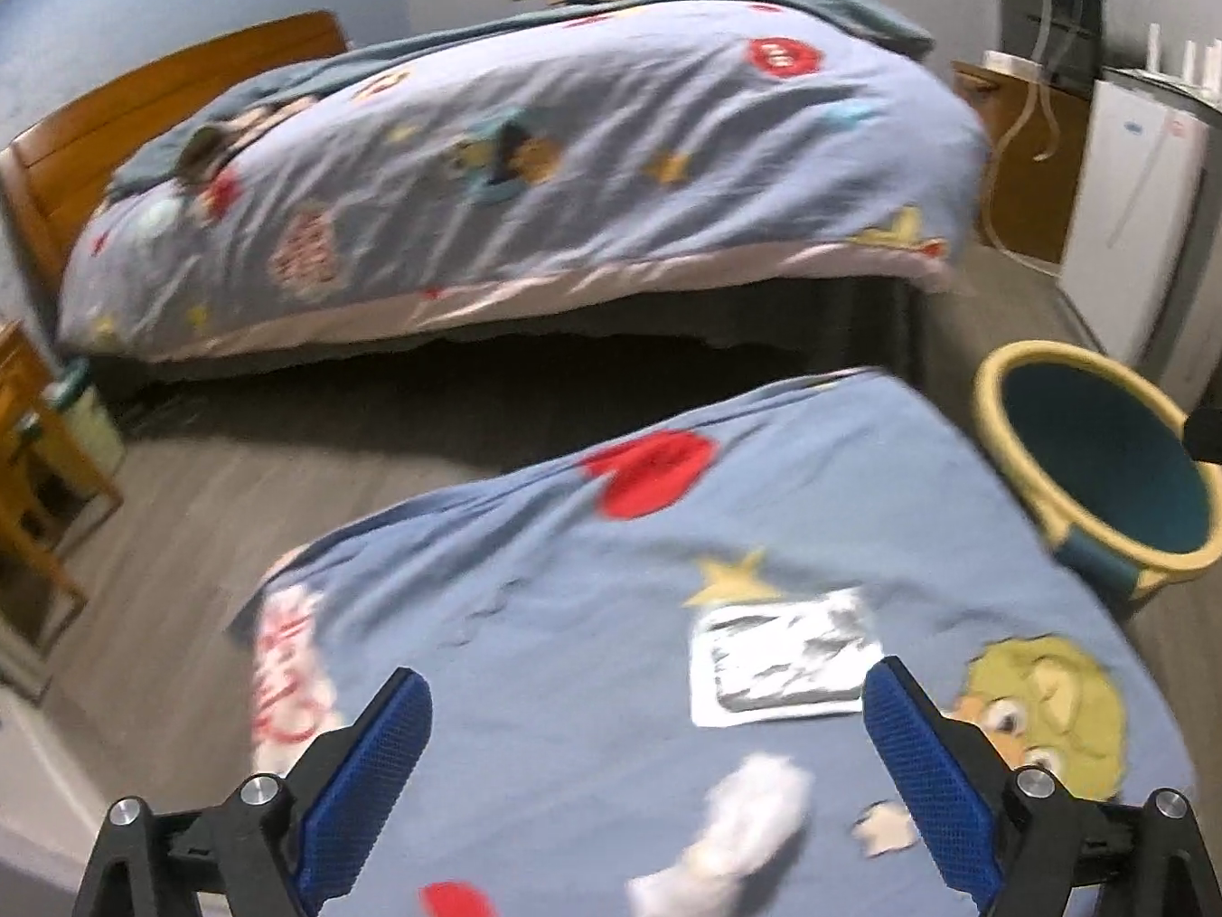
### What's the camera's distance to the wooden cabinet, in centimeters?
102.4 cm

